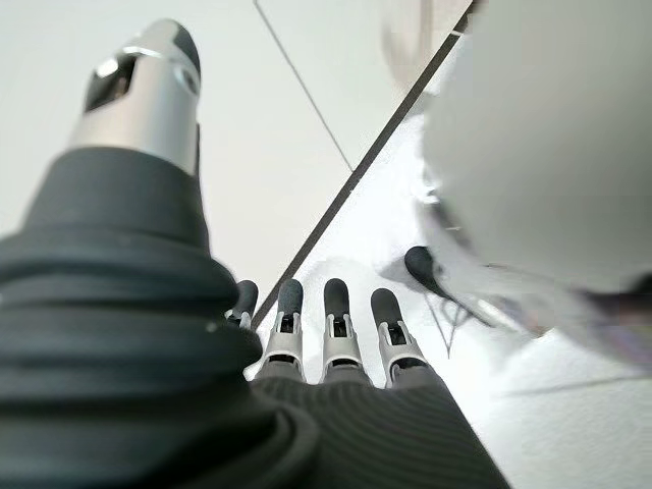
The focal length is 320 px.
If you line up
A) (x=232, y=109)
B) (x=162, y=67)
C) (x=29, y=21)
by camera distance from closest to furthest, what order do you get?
(x=162, y=67) < (x=29, y=21) < (x=232, y=109)

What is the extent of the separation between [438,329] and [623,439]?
0.32 meters

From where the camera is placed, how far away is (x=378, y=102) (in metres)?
0.58

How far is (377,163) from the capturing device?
27.71 inches

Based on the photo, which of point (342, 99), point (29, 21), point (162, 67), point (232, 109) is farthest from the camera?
point (342, 99)

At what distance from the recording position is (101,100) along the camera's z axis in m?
0.07

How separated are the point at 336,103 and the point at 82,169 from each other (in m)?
0.48

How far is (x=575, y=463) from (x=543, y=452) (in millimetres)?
47

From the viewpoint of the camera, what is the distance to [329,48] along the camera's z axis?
0.42 m

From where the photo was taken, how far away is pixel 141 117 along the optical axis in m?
0.06

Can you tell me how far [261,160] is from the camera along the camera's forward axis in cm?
42.9

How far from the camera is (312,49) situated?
0.40 metres

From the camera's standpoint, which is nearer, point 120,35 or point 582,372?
point 120,35

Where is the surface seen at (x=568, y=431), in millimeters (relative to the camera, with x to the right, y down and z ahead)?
(434, 339, 536)

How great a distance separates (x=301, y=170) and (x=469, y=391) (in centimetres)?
48.9

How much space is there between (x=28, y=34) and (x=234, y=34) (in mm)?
165

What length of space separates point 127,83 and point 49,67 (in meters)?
0.23

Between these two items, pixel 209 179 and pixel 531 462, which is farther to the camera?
pixel 531 462

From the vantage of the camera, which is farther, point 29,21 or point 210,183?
point 210,183

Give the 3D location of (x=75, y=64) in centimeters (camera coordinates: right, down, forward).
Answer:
(-16.7, -11.7, 23.8)

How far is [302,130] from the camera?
460mm

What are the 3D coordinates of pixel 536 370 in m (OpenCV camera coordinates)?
(0.398, 0.250, 0.563)

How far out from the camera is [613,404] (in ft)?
1.74
